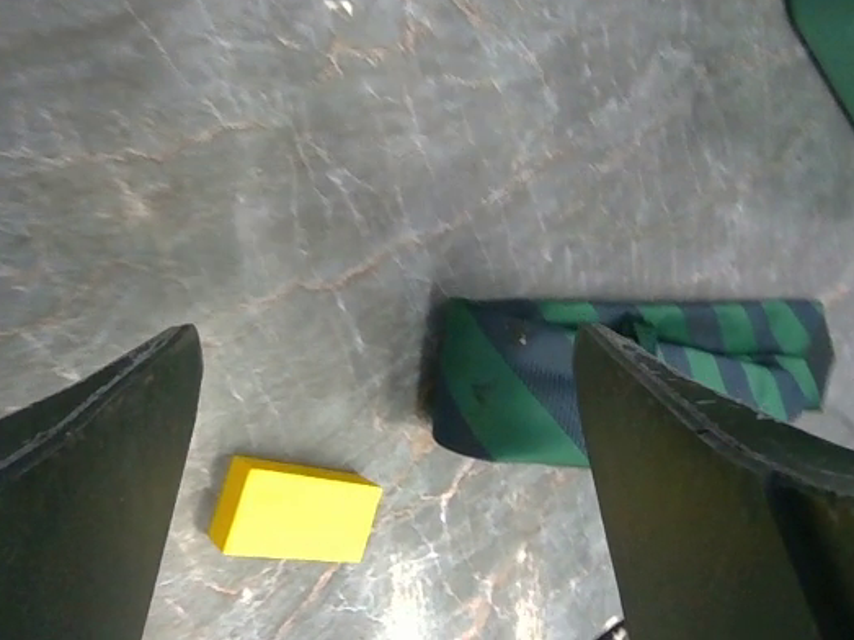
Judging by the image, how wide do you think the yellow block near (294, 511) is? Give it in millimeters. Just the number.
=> 28
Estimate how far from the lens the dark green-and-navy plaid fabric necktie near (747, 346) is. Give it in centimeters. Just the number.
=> 39.3
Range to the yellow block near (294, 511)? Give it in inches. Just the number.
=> 8.3
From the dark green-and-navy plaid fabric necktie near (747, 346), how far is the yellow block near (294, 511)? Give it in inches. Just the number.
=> 11.5
